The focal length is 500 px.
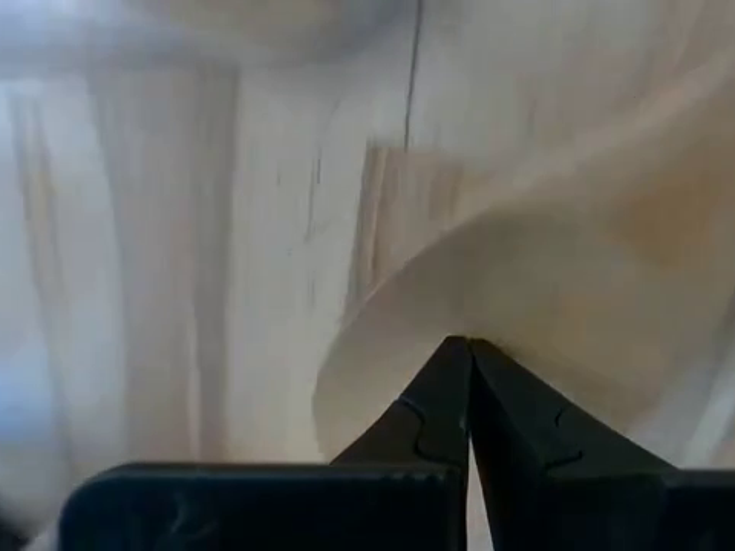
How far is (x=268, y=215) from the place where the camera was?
12.6 cm

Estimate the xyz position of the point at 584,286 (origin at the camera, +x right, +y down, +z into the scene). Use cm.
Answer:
(4.7, 0.3, 10.4)

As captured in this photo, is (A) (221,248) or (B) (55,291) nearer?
(A) (221,248)

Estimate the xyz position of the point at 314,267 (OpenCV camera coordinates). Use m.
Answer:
(-0.013, -0.002, 0.127)

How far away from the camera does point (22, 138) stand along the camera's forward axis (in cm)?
14.6

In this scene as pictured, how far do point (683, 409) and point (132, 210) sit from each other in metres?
0.15

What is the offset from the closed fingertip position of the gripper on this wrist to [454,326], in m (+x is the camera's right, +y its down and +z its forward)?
(-0.001, -0.008, 0.009)

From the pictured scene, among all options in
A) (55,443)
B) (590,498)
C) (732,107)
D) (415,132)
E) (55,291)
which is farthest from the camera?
(55,443)

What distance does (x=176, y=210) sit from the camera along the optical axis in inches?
5.34

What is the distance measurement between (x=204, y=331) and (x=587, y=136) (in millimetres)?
113

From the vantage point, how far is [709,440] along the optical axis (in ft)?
0.35

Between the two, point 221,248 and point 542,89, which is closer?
point 542,89

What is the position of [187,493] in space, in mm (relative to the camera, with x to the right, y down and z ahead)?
(-13, 15, 36)

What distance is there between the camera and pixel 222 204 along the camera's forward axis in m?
0.13

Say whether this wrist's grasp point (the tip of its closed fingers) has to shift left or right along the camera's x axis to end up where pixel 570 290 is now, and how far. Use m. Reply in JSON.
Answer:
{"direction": "right", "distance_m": 0.023}

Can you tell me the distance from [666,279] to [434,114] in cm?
6.0

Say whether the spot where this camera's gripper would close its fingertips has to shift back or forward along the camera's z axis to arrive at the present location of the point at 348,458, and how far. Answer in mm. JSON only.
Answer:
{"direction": "back", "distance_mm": 49}

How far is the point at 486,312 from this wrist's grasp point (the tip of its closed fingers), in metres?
0.01

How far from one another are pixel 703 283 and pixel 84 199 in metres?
0.16

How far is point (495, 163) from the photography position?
0.10 metres

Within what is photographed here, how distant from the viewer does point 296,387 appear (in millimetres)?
142

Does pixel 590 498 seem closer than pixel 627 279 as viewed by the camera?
Yes

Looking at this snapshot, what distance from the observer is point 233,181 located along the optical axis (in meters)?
0.13

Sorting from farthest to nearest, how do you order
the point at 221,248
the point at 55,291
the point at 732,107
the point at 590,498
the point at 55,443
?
the point at 55,443 → the point at 55,291 → the point at 221,248 → the point at 732,107 → the point at 590,498

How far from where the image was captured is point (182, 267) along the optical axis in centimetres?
14.1

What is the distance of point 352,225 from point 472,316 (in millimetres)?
35

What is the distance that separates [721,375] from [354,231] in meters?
0.09
